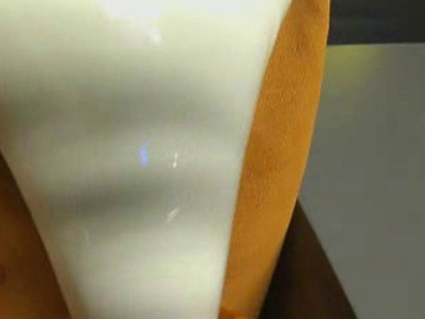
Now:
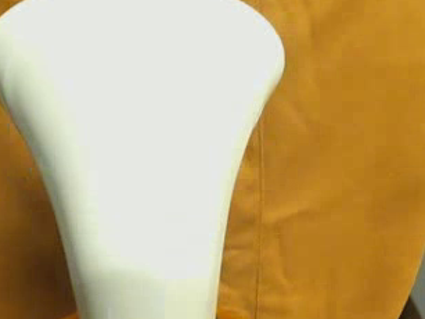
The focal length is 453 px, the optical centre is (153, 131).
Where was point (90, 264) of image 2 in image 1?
moved
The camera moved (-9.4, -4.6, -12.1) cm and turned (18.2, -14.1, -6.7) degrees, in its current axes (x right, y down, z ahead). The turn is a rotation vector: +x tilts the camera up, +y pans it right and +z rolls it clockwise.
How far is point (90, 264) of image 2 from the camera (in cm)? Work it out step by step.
Match in image 1: it moved, so can't triangulate
Depth by eye: about 10.4 cm
